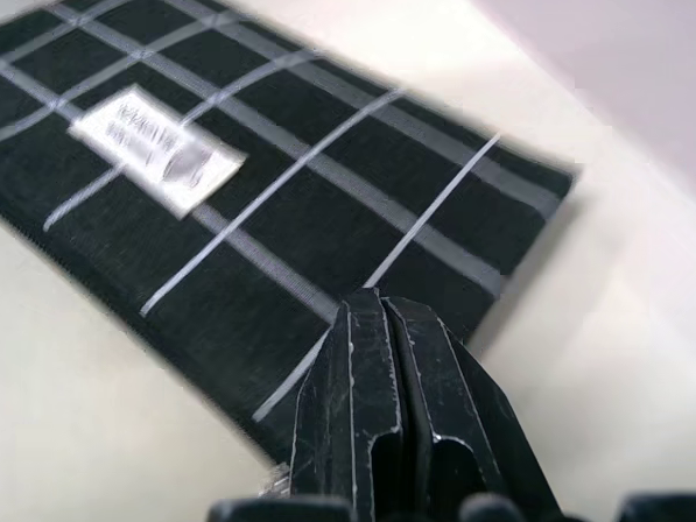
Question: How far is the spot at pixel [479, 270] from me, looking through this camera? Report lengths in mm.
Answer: About 126 millimeters from the camera.

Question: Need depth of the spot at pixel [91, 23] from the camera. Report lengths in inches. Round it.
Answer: Roughly 7 inches from the viewpoint.

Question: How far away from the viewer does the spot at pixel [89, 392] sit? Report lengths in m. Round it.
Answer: It's roughly 0.12 meters from the lens.

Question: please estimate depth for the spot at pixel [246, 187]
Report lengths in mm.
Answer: The depth is 132 millimeters.

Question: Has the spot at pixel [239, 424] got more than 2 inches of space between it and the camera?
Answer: Yes

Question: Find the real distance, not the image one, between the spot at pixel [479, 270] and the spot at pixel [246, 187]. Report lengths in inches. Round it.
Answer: About 3 inches.

